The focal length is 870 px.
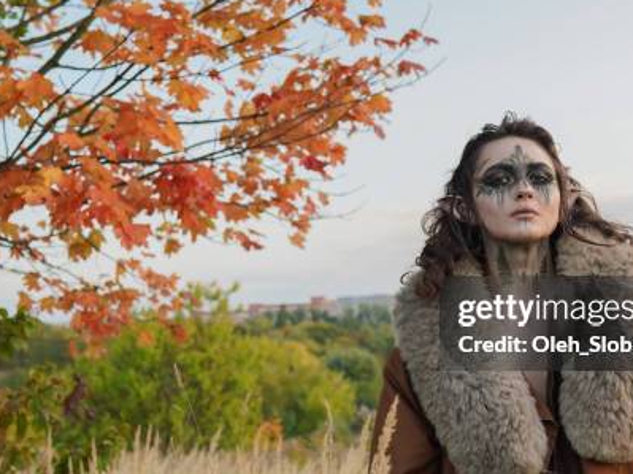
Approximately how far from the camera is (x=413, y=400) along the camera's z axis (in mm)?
2575

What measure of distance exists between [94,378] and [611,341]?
686 cm

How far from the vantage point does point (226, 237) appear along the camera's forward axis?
5.07 meters

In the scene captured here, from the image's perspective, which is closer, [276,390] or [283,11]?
[283,11]

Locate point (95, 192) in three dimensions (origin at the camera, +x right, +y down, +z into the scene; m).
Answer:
(-0.80, -0.16, 3.20)

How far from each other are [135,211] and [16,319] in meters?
0.93

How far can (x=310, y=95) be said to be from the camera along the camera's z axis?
422 centimetres

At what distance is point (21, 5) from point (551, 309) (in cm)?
406

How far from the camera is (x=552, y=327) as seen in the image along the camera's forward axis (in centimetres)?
258

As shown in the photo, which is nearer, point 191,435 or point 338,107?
point 338,107

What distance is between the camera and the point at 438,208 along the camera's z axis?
9.41 ft

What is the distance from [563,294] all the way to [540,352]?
19cm

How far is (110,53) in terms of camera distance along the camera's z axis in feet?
12.4

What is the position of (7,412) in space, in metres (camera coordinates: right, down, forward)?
(-1.43, 0.81, 4.10)

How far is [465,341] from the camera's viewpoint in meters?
2.53

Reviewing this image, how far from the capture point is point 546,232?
257 cm

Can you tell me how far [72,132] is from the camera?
3.62 meters

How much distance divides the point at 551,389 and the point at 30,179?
2.08 m

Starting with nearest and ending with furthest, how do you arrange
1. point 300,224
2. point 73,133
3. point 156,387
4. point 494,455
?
point 494,455, point 73,133, point 300,224, point 156,387

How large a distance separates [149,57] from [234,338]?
5313 millimetres

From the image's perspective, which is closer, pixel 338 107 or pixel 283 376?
pixel 338 107

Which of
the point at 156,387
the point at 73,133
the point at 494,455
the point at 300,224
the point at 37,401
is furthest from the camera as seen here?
the point at 156,387

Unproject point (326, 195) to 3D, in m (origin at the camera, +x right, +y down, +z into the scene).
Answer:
(0.06, -0.24, 5.04)
